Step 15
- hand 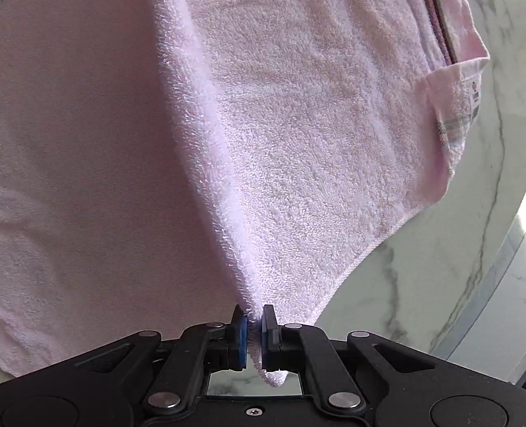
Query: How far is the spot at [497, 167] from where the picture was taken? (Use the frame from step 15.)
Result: 17.5 centimetres
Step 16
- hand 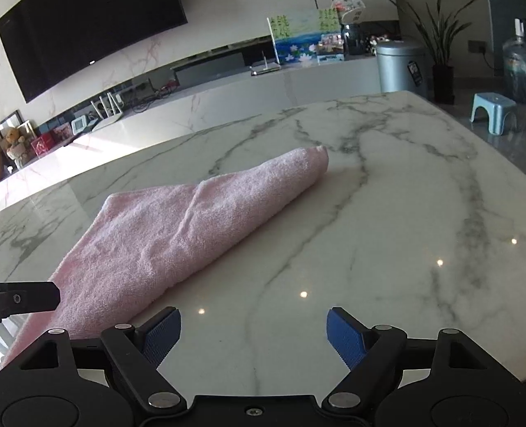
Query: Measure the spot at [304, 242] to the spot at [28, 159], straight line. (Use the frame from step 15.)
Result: 12.3 centimetres
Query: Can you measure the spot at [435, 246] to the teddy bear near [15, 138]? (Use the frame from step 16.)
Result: 239.9 centimetres
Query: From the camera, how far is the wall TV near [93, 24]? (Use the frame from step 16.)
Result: 123.4 centimetres
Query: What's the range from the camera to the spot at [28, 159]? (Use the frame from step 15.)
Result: 9.8 centimetres
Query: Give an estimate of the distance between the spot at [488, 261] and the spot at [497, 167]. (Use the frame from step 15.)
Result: 7.8 centimetres
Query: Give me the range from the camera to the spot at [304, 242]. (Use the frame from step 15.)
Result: 12.9 centimetres
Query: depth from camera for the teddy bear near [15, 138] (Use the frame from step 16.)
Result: 159.9 centimetres
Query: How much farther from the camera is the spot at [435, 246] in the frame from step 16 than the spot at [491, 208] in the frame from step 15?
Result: 4.6 centimetres
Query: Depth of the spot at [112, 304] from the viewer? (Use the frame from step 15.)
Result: 12.5 centimetres
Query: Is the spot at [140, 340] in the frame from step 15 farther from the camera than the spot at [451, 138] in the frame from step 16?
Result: no
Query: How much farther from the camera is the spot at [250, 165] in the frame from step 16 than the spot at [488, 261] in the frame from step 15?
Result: 21.9 centimetres
